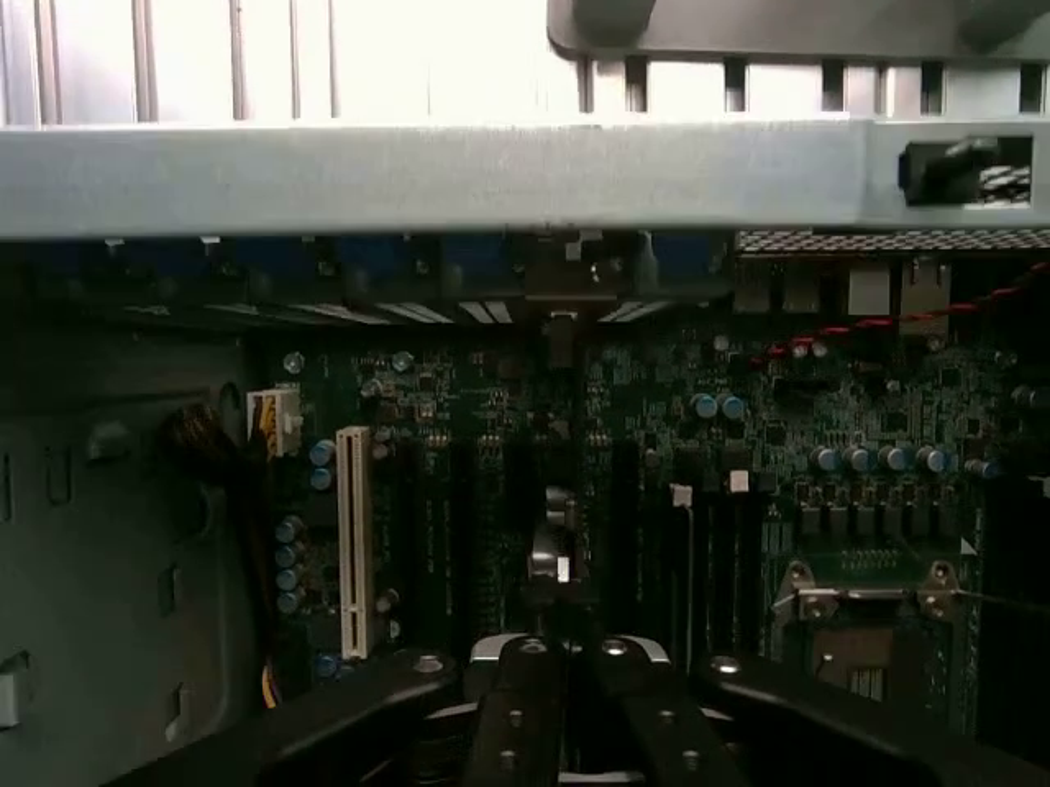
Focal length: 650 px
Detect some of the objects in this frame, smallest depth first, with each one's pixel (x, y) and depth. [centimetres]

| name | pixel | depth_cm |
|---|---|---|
| black cable bundle | [194, 438] | 18.0 |
| red wire | [778, 350] | 21.8 |
| white expansion slot | [353, 443] | 23.4 |
| blue capacitor | [931, 459] | 23.9 |
| blue capacitor | [706, 405] | 23.9 |
| blue capacitor | [981, 469] | 23.9 |
| blue capacitor | [857, 459] | 23.9 |
| blue capacitor | [824, 459] | 23.9 |
| blue capacitor | [891, 458] | 23.9 |
| blue capacitor | [732, 407] | 23.9 |
| blue capacitor | [320, 454] | 24.1 |
| blue capacitor | [320, 477] | 24.1 |
| blue capacitor | [1027, 397] | 24.2 |
| blue capacitor | [286, 556] | 24.3 |
| blue capacitor | [289, 528] | 24.3 |
| blue capacitor | [287, 579] | 24.4 |
| blue capacitor | [287, 602] | 24.4 |
| green motherboard | [811, 504] | 24.7 |
| blue capacitor | [325, 664] | 24.7 |

